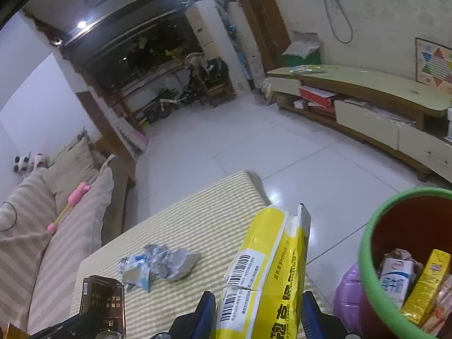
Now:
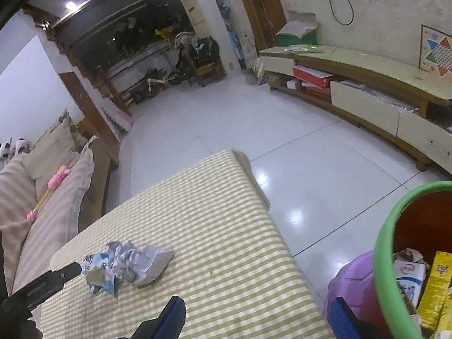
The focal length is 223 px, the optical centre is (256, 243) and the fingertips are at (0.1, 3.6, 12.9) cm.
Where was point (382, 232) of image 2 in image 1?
[364, 233]
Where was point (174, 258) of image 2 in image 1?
[201, 258]
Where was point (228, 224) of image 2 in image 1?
[245, 231]
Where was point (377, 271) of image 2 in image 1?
[361, 268]
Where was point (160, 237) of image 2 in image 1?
[188, 243]
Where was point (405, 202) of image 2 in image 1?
[385, 206]
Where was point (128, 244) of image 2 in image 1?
[163, 247]
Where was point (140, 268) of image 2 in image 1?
[173, 265]
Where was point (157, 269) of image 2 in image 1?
[187, 266]
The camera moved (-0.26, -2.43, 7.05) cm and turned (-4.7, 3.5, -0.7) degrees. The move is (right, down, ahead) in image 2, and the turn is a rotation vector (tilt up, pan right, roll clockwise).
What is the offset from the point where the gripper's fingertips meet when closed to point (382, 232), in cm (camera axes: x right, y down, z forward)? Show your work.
Same point in image 1: (364, 233)
Lens distortion: too large to triangulate
Depth: about 20.5 cm
Right of the camera: about 13.2 cm
Down from the camera: about -1.1 cm
Offset = (right, down, depth) - fingertips = (13.2, -1.1, 20.5) - (0.1, 3.6, 12.9) = (13.1, -4.7, 7.6) cm
Between the fingers? no
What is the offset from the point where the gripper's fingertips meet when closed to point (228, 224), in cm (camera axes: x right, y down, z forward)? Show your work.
Same point in image 1: (245, 231)
Lens distortion: too large to triangulate
Depth: about 29.3 cm
Right of the camera = (x - centre x) * depth / focal length = (228 - 256) * 29.3 / 223 = -3.7 cm
Down from the camera = (y - centre y) * depth / focal length = (224 - 243) * 29.3 / 223 = -2.5 cm
Offset = (right, down, depth) - fingertips = (-3.7, -2.5, 29.3) - (0.1, 3.6, 12.9) = (-3.8, -6.1, 16.4) cm
Between the fingers? no
